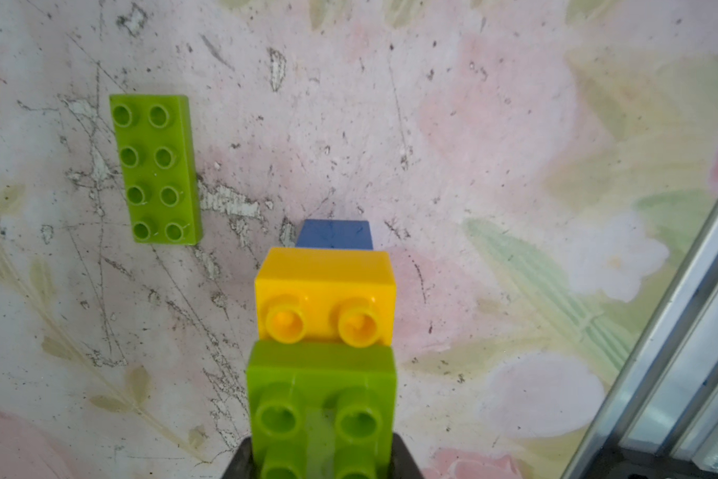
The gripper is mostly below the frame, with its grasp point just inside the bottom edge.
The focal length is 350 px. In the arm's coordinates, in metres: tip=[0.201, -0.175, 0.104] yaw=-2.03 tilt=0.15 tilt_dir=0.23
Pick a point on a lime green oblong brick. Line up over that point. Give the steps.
Lime green oblong brick: pixel (320, 380)
Going straight down, the gripper lands at: (321, 456)
Offset right in the image ~ 0.001 m
Offset up in the image ~ 0.033 m
Image right, in the arm's axes = (cos(yaw), sin(yaw)) = (cos(-2.03), sin(-2.03)) = (-0.443, -0.896)
Image up, in the arm's axes = (-sin(yaw), cos(yaw)) = (0.896, -0.443)
Move = offset right * image right + offset up * image up = 0.001 * (-0.443, -0.896) + 0.033 * (0.896, -0.443) = (0.029, -0.016) m
Goal = tip + move = (0.201, -0.175) + (0.029, -0.016) = (0.230, -0.191) m
Length of the move = sqrt(0.029**2 + (-0.016)**2) = 0.033 m
Lined up to begin with (within 0.02 m)? 0.033 >= 0.02, so no
